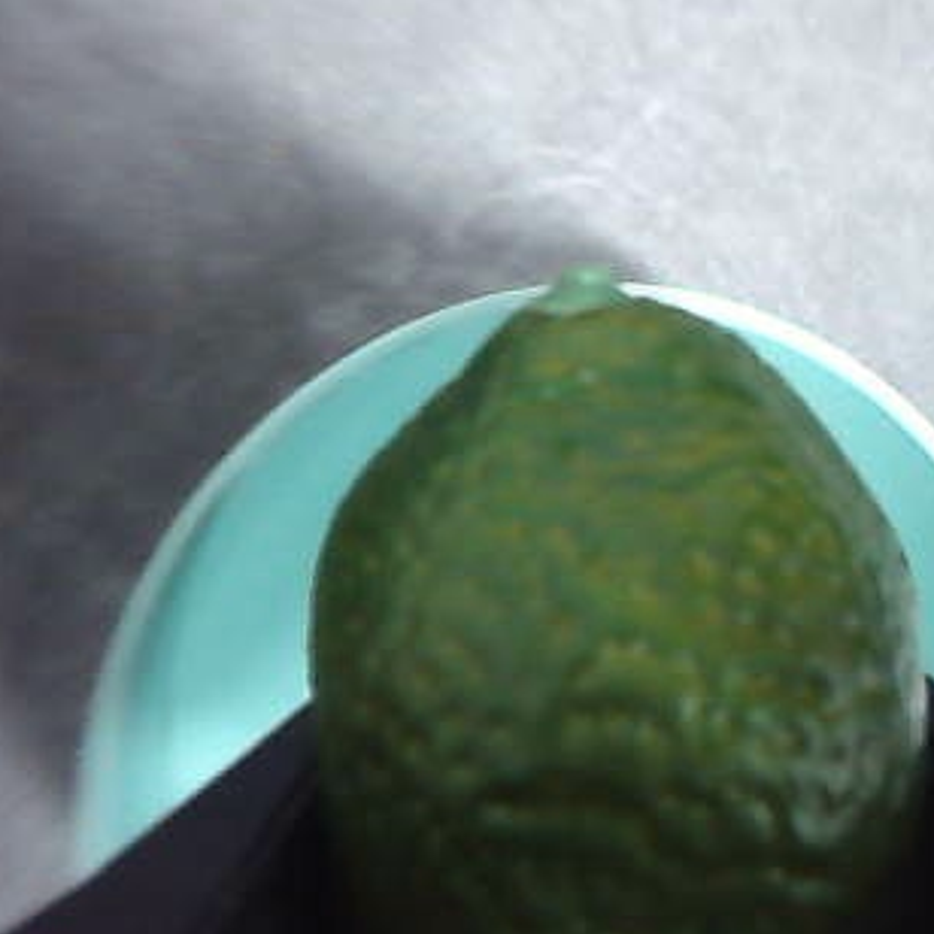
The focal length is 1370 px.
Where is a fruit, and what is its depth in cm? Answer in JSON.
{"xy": [620, 708], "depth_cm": 9.6}
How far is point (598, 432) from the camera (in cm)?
10.9
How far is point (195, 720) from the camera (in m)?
0.17
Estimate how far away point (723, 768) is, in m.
0.10
